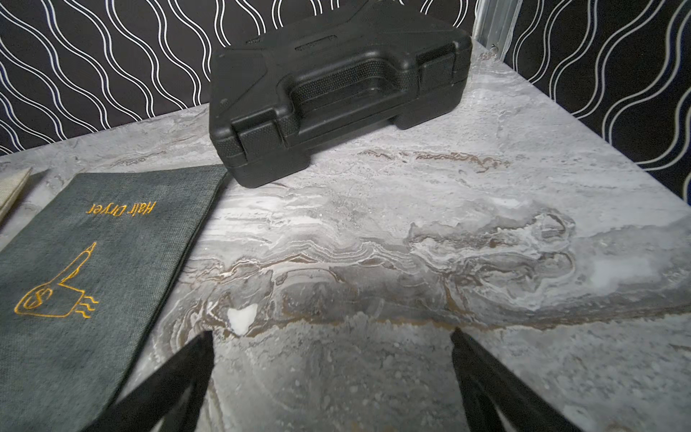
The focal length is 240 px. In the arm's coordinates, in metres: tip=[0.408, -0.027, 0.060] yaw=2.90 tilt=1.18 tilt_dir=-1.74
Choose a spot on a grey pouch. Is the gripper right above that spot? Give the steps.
Grey pouch: pixel (94, 262)
Where the gripper would land: (350, 372)
Error right in the image ≈ -0.224 m
Error up in the image ≈ 0.081 m
Image right, in the arm's axes = (cos(yaw), sin(yaw)) = (cos(2.90), sin(2.90)) = (-0.971, 0.239)
Image up, in the arm's axes = (-sin(yaw), cos(yaw)) = (-0.239, -0.971)
Move = error right * image right + error up * image up = -0.224 * (-0.971, 0.239) + 0.081 * (-0.239, -0.971) = (0.198, -0.132) m
Target = tip + move = (0.408, -0.027) + (0.198, -0.132) = (0.606, -0.159) m
Distance to move = sqrt(0.198^2 + (-0.132)^2) = 0.238 m
Lined up (within 0.02 m)? 0.238 >= 0.02, so no
